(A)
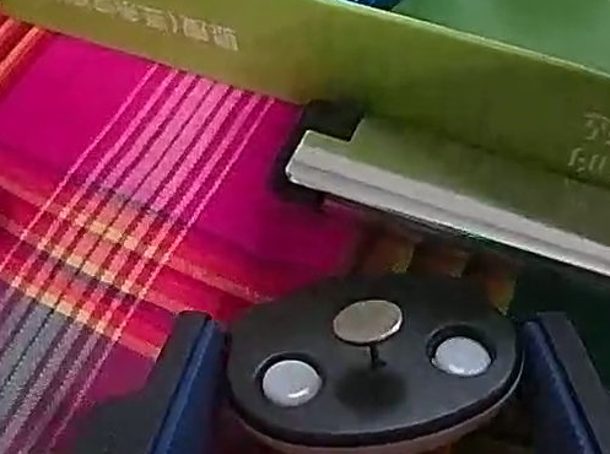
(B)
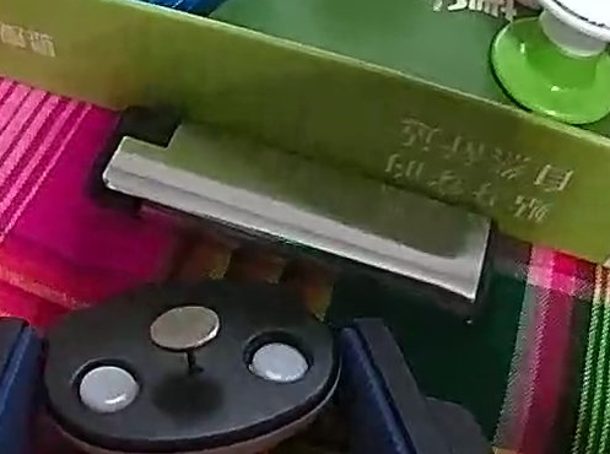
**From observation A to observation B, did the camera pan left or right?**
right

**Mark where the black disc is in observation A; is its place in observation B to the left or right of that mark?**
left

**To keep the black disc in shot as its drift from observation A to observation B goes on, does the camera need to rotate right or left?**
left

